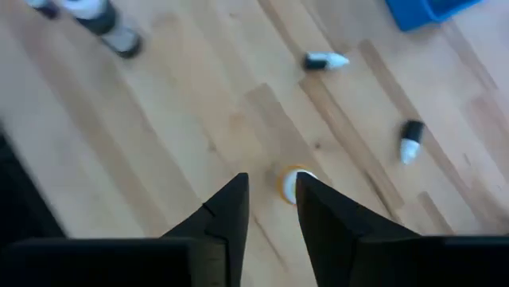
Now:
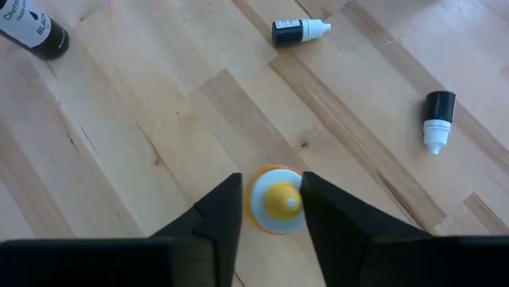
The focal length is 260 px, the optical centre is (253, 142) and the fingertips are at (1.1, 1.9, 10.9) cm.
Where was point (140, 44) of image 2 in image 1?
[200, 54]
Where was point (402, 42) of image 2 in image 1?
[397, 78]
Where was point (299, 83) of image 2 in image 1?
[319, 100]
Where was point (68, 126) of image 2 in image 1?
[143, 114]
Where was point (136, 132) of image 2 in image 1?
[196, 124]
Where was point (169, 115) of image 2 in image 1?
[222, 114]
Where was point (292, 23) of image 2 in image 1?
[320, 56]
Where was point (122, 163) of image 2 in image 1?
[186, 147]
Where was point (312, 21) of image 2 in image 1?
[335, 55]
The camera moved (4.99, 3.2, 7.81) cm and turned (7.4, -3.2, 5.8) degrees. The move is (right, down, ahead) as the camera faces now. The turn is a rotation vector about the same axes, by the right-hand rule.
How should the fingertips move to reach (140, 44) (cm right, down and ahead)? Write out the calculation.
Same point in image 1: (200, 54)
Lens distortion: small
With the camera's turn undone = (200, 54) rotated by (-7.4, 3.2, -5.8) degrees = (210, 95)
Disparity in x = 210 - 140 = 70 px
Pixels from centre = 210 - 253 = -43 px
Depth = (focal length · move right - pixels from centre · move ahead) / disparity = (260 · 4.99 - (-43) · 7.81) / 70 = (1297.4 - (-335.83)) / 70 = 1633.23 / 70 = 23.3 cm
Right of the camera ≈ -10.3 cm
Down from the camera ≈ -8.9 cm
From the fingertips = (right, down, depth) - fingertips = (-10.3, -8.9, 23.3) - (1.1, 1.9, 10.9) = (-11.4, -10.8, 12.4) cm
Between the fingers? no
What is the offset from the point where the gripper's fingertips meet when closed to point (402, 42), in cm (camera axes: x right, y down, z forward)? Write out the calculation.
Same point in image 1: (397, 78)
Lens distortion: small
With the camera's turn undone = (397, 78) rotated by (-7.4, 3.2, -5.8) degrees = (407, 96)
Disparity in y = 96 - 42 = 54 px
Pixels from centre = 96 - 142 = -46 px
Depth = (focal length · move down - pixels from centre · move ahead) / disparity = (260 · 3.2 - (-46) · 7.81) / 54 = (832 - (-359.26)) / 54 = 1191.26 / 54 = 22.1 cm
Right of the camera ≈ 12.9 cm
Down from the camera ≈ -8.6 cm
From the fingertips = (right, down, depth) - fingertips = (12.9, -8.6, 22.1) - (1.1, 1.9, 10.9) = (11.8, -10.5, 11.2) cm
Between the fingers? no
